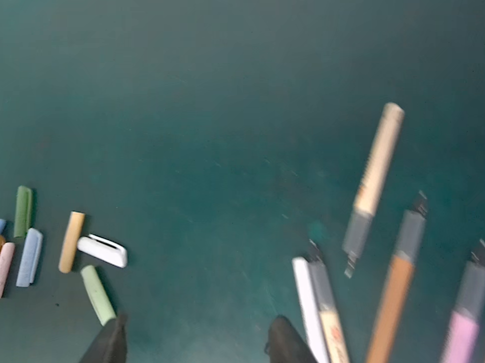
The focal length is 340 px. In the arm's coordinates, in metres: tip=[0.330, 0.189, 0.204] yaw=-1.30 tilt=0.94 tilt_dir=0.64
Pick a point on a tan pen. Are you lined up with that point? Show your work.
Tan pen: pixel (414, 220)
Going straight down, the gripper lands at: (305, 306)
Error right in the image ≈ 0.078 m
Error up in the image ≈ 0.051 m
Image right, in the arm's axes = (cos(yaw), sin(yaw)) = (cos(-1.30), sin(-1.30)) = (0.267, -0.964)
Image up, in the arm's axes = (-sin(yaw), cos(yaw)) = (0.964, 0.267)
Move = error right · image right + error up · image up = 0.078 · (0.267, -0.964) + 0.051 · (0.964, 0.267) = (0.070, -0.062) m
Target = tip + move = (0.330, 0.189) + (0.070, -0.062) = (0.400, 0.127) m
Distance to move = √(0.070² + (-0.062)²) = 0.094 m
Lined up (within 0.02 m)? 0.094 ≥ 0.02, so no
